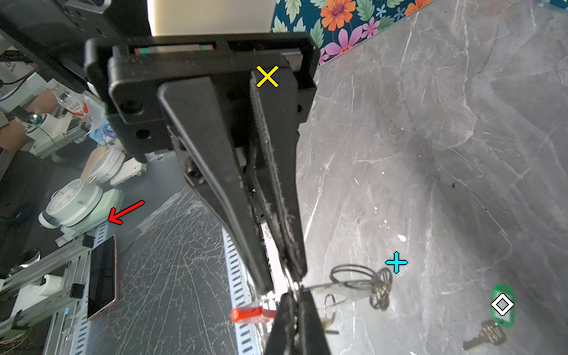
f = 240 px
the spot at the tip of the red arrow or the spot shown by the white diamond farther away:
the spot at the tip of the red arrow
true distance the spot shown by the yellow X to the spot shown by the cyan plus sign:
37.2 centimeters
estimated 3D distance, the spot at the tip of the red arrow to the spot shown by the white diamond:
85.6 centimeters
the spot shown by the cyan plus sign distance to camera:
37.7 centimeters
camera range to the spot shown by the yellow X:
10.2 centimeters
